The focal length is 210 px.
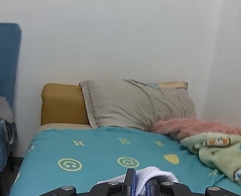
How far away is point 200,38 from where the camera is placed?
4.658 ft

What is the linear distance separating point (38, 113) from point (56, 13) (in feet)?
2.051

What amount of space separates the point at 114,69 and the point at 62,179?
87.2cm

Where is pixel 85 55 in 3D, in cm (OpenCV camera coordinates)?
(-21.3, -26.2, 126.1)

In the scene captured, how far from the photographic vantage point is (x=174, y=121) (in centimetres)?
107.6

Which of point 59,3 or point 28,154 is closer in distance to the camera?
point 28,154

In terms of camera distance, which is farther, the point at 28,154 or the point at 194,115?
the point at 194,115

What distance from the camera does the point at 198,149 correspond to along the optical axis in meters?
0.838

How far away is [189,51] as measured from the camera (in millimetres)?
1415

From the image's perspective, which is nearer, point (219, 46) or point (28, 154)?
point (28, 154)

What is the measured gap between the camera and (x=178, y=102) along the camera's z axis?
48.91 inches

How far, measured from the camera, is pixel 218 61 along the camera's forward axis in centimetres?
139.1

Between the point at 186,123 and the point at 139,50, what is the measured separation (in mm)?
571

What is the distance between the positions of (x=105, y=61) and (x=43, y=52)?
0.392 meters

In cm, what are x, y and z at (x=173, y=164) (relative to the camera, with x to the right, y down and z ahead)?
(20.0, 25.0, 75.7)

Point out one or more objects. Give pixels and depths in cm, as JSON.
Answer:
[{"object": "pink fuzzy throw", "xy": [223, 128], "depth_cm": 89.3}, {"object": "beige pillow", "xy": [138, 104], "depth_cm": 113.9}, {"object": "mustard-yellow headboard", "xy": [62, 104], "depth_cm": 111.1}]

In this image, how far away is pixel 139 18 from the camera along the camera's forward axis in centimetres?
130.2

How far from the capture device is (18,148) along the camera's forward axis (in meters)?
1.246
